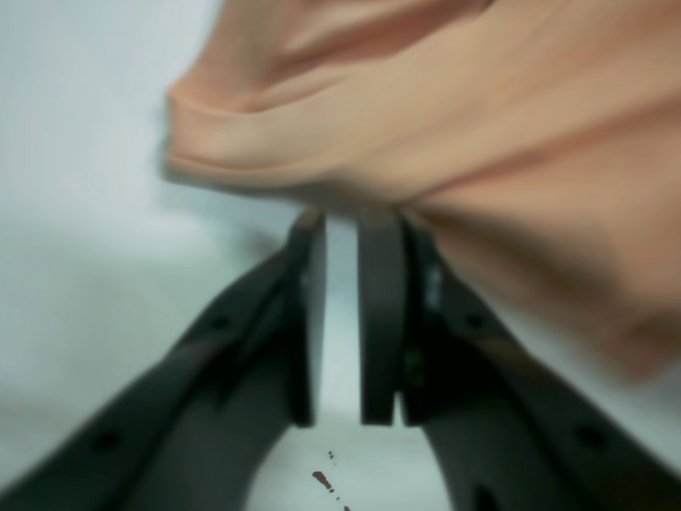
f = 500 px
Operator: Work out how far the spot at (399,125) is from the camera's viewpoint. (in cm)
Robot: Around 16.3 centimetres.
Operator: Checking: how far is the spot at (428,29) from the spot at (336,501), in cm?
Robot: Around 17.8 centimetres.
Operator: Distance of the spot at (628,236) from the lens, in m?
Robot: Around 0.143 metres.
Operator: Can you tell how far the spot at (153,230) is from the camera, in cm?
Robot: Around 22.0 centimetres.
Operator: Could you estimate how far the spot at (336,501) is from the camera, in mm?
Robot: Around 199 millimetres.
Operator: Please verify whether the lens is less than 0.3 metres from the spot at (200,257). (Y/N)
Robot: Y.
